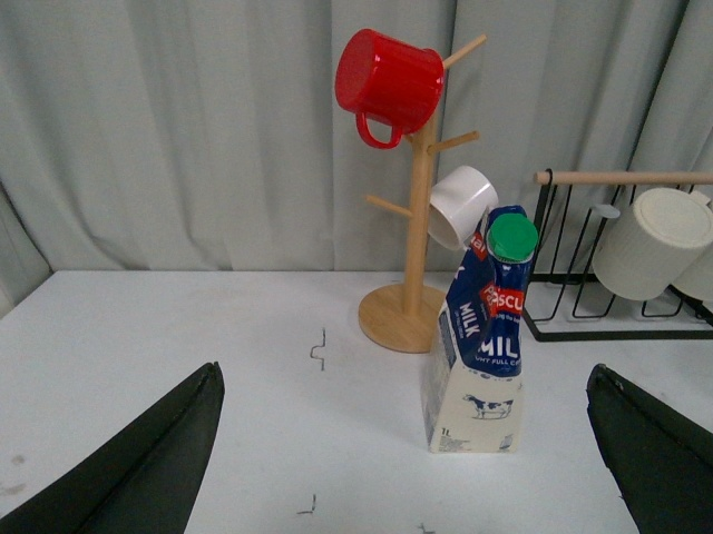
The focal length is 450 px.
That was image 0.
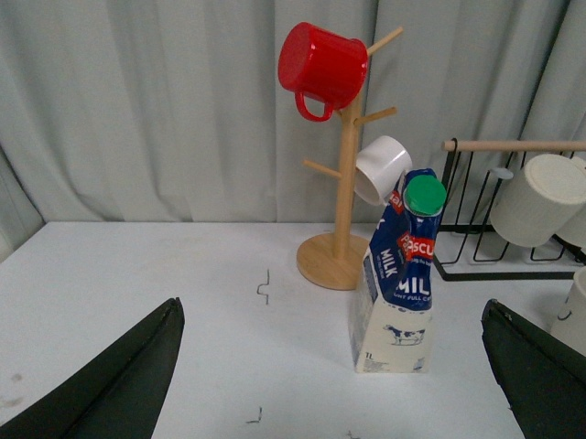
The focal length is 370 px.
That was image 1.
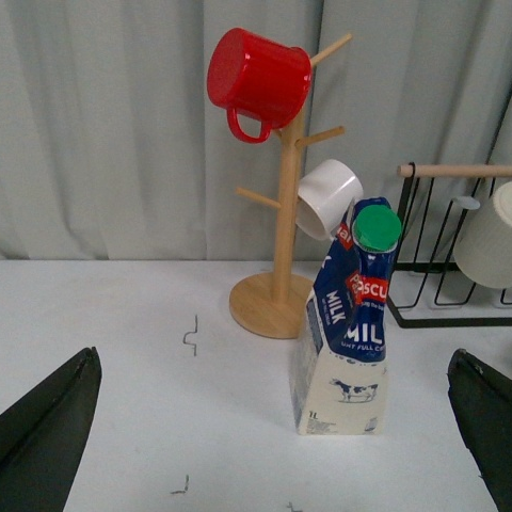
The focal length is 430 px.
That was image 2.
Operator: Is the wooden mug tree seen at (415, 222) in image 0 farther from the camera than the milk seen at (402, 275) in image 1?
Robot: Yes
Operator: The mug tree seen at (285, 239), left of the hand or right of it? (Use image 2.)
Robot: Right
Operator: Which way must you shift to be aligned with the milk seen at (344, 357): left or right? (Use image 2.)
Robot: Right
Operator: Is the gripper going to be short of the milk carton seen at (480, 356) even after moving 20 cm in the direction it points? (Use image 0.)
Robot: No
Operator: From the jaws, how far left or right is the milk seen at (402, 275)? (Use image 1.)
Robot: Right by 8.0 cm
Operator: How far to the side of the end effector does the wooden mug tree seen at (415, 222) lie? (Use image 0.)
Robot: Right by 5.2 cm
